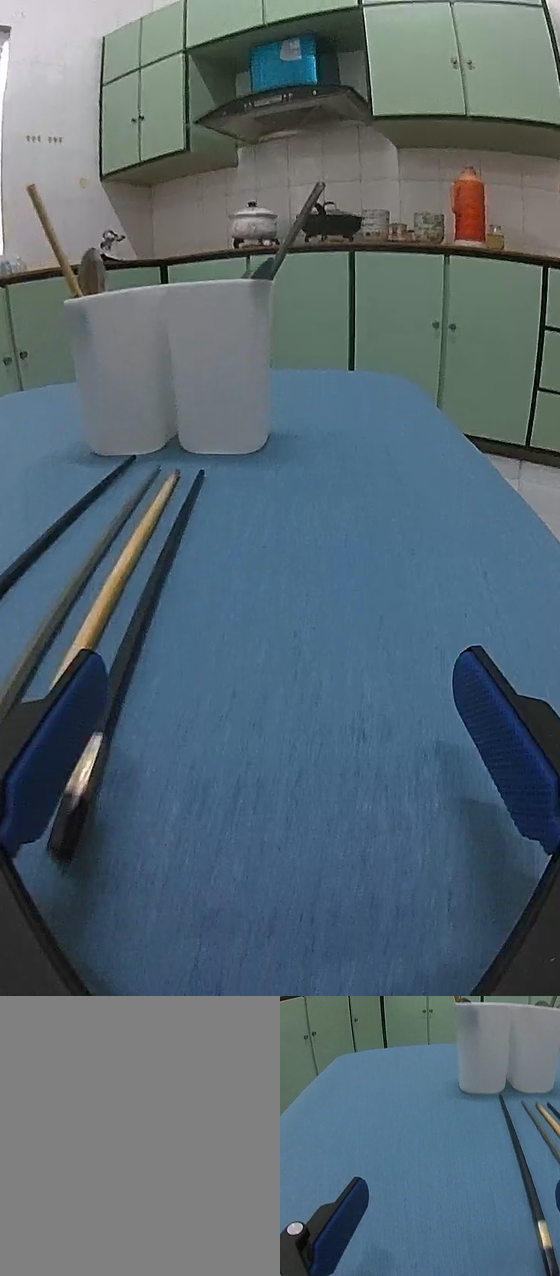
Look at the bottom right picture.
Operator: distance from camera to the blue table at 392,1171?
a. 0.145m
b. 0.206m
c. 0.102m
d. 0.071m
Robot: b
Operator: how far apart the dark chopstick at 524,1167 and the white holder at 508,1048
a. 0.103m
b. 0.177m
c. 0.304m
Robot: b
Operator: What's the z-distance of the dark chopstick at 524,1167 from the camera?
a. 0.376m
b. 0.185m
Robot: b
